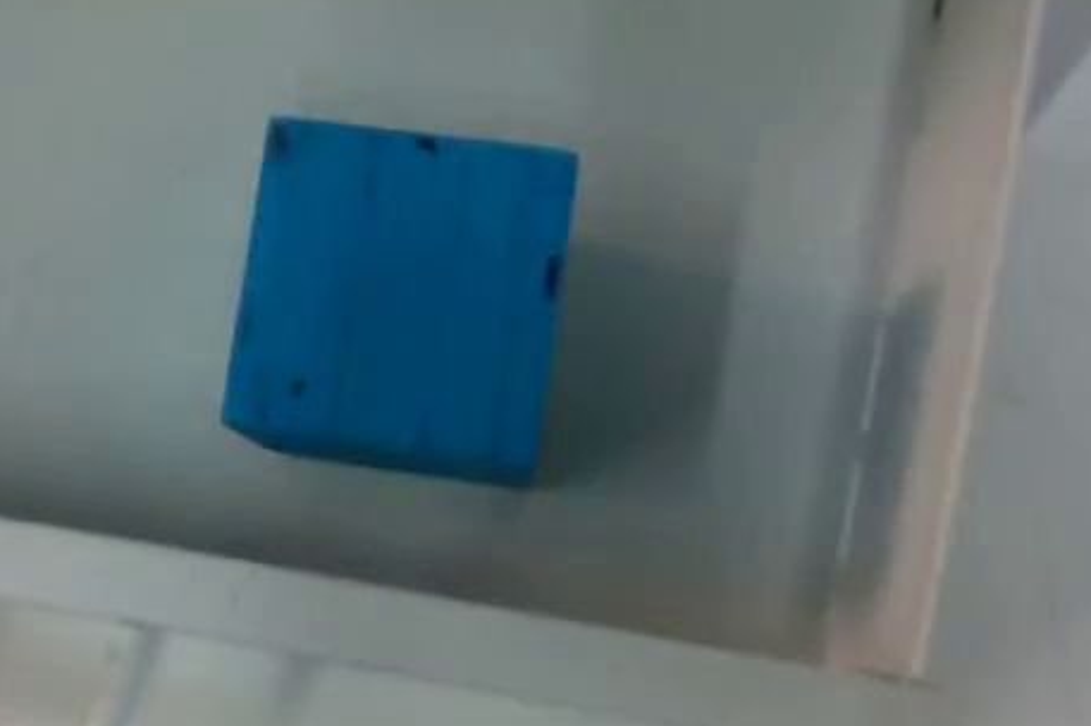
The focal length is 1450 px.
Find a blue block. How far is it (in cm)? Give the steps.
Location: (395, 330)
Endpoints: (243, 277), (555, 320)
Apparent size = √((555 - 243)² + (320 - 277)²) = 315 px
Actual size ≈ 4.9 cm
Depth = focal length · actual size / apparent size = 1450 · 4.9 / 315 = 22.6 cm
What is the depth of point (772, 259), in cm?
29.5
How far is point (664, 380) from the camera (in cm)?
29.1
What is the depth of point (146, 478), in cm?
30.1
